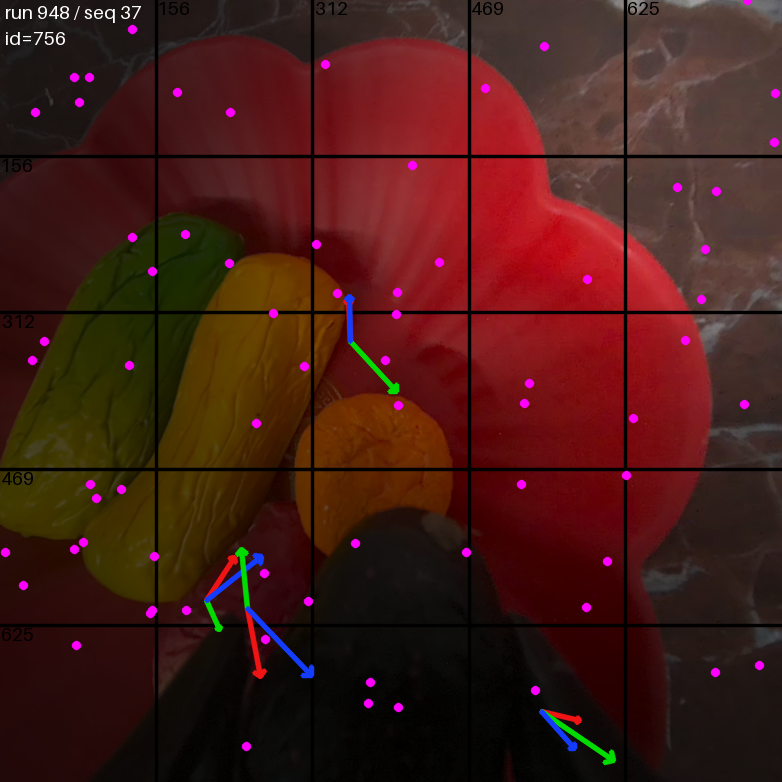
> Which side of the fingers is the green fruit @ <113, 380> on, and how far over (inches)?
left 3.2 inches
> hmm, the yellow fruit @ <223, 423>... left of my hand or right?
left
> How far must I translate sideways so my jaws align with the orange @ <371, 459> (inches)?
right 0.1 inches
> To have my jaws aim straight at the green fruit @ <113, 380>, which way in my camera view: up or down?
up
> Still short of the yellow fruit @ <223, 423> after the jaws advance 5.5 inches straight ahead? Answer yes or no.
no
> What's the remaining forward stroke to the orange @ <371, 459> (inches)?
approx. 1.8 inches
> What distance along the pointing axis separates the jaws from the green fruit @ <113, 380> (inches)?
approx. 3.0 inches
